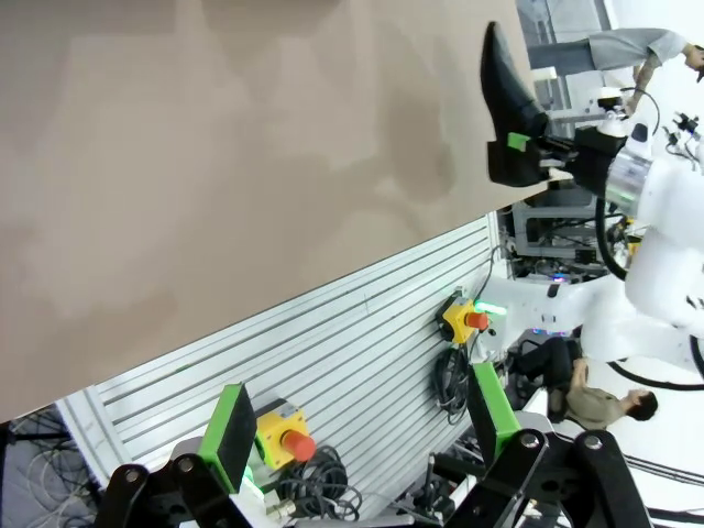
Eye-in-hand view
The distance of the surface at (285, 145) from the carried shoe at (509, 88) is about 13.9in.
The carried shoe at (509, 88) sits 20.7in from the camera.
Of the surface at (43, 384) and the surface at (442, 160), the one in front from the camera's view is the surface at (43, 384).
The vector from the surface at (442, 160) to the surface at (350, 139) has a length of 8.1in.
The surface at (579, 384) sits 90.3in from the camera.
